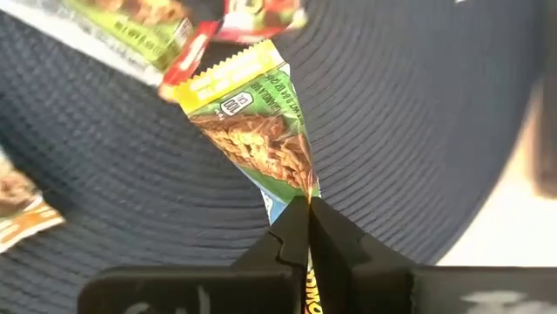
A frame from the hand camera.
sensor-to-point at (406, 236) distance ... 0.165 m
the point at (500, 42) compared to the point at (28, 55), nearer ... the point at (28, 55)
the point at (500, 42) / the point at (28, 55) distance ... 0.248 m
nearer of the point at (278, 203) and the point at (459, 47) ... the point at (278, 203)
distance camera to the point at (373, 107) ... 0.155 m
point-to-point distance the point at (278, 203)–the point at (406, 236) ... 0.099 m
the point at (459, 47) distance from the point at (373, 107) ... 0.067 m
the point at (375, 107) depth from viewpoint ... 0.155 m
